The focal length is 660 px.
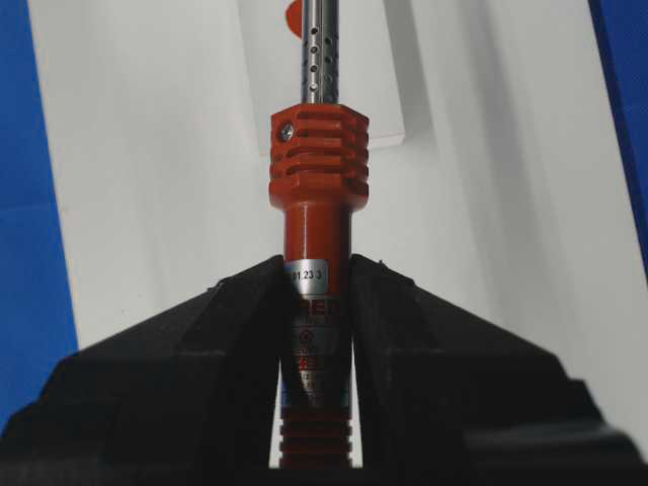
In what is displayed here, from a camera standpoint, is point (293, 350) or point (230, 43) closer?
point (293, 350)

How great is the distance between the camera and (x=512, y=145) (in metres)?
0.259

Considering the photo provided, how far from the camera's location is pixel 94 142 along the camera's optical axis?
26.6 cm

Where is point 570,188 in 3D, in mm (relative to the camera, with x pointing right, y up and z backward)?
(98, 25, -257)

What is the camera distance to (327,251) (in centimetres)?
15.1

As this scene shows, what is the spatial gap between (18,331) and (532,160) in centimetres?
21.6

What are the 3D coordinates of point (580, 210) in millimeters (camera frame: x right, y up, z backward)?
(101, 16, -256)

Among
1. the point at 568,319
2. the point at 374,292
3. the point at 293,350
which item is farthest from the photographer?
the point at 568,319

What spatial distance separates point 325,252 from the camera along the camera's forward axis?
15.1 centimetres

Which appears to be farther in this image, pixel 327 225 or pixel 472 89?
pixel 472 89

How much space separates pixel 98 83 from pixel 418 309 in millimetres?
210

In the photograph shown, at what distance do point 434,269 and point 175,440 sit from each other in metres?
0.197

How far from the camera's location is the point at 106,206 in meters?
0.263

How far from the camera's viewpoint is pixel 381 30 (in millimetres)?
250

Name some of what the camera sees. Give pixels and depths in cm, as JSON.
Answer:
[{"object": "soldering iron", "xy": [307, 273], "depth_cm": 15.0}]

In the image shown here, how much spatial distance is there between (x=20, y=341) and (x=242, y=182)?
0.362 feet

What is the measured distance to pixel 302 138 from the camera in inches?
5.92

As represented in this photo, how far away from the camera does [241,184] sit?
26.1 cm
